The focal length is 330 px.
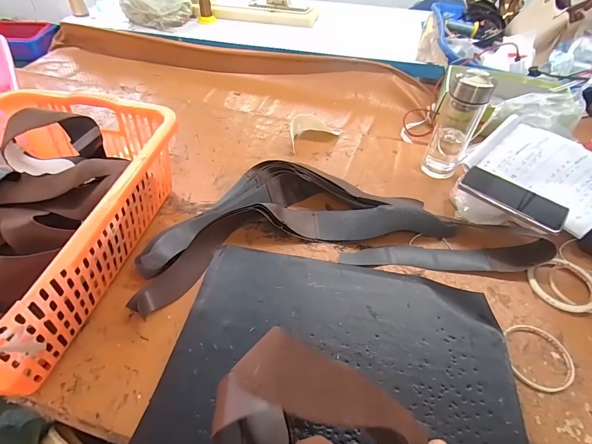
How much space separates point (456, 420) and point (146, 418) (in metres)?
0.341

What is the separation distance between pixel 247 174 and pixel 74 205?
0.916 ft

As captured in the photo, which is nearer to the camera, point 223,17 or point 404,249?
point 404,249

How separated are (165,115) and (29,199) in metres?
0.222

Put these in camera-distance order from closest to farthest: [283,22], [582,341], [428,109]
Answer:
[582,341]
[428,109]
[283,22]

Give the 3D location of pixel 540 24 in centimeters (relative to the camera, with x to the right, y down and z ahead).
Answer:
(81.2, -65.5, 108.4)

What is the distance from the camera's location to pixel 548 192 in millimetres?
588

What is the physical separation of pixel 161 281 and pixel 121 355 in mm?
105

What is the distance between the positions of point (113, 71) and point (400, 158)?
0.900m

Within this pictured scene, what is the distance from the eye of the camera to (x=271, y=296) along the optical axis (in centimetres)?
46.1

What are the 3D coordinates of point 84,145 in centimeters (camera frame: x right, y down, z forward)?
(-36.1, -13.1, 55.7)

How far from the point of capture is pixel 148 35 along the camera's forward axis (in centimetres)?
100.8

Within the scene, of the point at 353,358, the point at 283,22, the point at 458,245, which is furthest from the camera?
the point at 283,22

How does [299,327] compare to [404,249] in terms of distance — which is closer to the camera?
[299,327]

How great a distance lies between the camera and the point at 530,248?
53.8 cm

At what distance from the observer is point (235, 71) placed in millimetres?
978

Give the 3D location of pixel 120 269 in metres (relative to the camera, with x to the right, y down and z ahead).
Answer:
(-0.265, 0.072, 0.493)

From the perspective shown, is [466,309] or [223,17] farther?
[223,17]

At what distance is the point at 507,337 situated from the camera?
44.5cm

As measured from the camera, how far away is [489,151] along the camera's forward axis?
65.4 cm

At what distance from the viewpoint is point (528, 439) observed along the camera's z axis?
0.365 meters

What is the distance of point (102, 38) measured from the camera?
1036 millimetres

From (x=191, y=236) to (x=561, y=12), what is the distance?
129.8 centimetres
